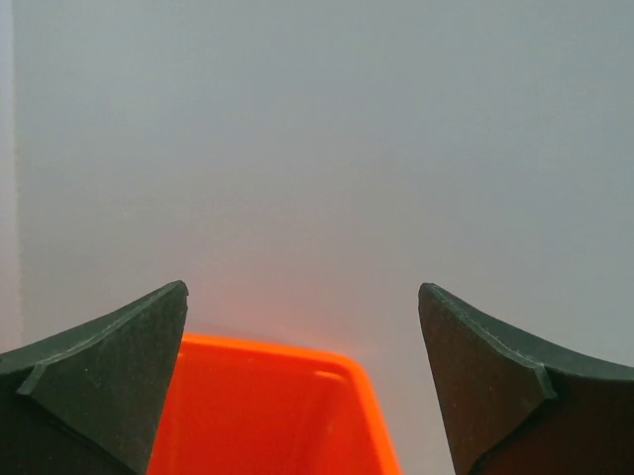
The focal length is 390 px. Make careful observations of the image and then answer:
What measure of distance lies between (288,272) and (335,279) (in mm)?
60

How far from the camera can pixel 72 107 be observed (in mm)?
471

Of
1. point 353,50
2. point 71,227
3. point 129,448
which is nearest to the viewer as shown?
point 129,448

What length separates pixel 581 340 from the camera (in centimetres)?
46.9

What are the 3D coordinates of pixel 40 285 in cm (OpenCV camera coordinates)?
(-39.7, 6.1, 54.3)

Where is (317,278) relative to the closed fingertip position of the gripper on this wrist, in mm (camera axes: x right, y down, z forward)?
(3, 27, 348)

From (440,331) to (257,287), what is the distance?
1.334 feet

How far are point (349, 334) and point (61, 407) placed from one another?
451mm

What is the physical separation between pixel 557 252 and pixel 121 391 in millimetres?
481

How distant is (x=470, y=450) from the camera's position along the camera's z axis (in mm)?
100

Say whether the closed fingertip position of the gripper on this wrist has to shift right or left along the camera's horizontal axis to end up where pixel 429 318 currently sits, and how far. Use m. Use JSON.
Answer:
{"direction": "right", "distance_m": 0.045}

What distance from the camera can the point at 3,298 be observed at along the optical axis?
510 mm

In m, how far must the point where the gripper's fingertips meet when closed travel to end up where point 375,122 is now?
0.338

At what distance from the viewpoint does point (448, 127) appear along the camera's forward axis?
0.434m

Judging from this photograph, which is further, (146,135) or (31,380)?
(146,135)

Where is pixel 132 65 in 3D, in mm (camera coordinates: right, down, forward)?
(-217, -204, 443)

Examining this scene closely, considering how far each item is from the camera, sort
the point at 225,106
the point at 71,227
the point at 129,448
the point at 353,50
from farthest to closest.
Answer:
the point at 71,227, the point at 225,106, the point at 353,50, the point at 129,448

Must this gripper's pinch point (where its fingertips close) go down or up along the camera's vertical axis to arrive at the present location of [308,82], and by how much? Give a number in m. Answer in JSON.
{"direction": "up", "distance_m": 0.197}

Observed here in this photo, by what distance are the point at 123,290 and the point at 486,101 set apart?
1.694ft

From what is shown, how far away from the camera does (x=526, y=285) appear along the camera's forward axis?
464 mm

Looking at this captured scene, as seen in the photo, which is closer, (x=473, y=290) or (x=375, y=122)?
(x=375, y=122)

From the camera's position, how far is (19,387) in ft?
0.218

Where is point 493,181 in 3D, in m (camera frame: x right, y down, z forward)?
(0.198, -0.070, 0.442)

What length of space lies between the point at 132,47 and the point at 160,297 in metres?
0.425

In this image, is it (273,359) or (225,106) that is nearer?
(225,106)

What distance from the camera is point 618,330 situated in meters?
0.459

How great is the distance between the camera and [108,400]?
0.094 metres
